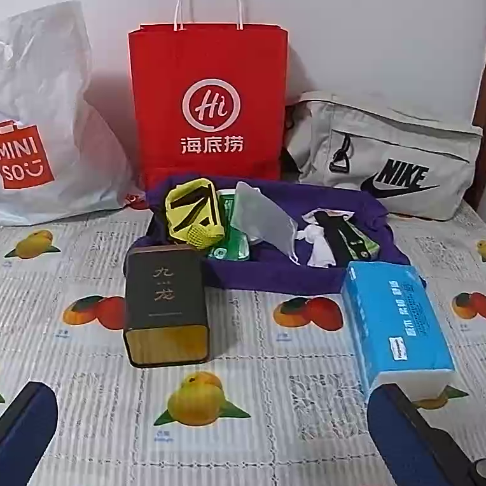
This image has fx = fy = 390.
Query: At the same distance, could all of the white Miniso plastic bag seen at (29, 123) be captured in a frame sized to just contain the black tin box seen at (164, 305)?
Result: no
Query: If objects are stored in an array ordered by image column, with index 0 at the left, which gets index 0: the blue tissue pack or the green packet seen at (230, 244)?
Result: the green packet
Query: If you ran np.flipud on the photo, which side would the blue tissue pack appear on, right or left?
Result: right
